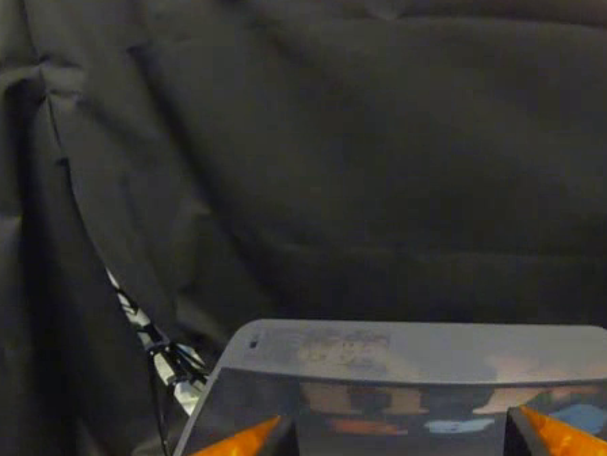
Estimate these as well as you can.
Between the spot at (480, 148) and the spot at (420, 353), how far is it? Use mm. 335
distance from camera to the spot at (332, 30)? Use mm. 510
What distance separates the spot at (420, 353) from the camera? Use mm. 332
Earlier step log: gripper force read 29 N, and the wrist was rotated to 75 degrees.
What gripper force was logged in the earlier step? The logged gripper force was 29 N.
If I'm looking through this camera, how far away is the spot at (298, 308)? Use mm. 774
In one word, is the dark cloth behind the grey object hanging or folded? Hanging
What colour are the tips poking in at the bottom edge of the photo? The tips at the bottom edge are orange.
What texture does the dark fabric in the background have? Creased and wrinkled
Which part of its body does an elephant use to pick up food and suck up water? An elephant uses its trunk.
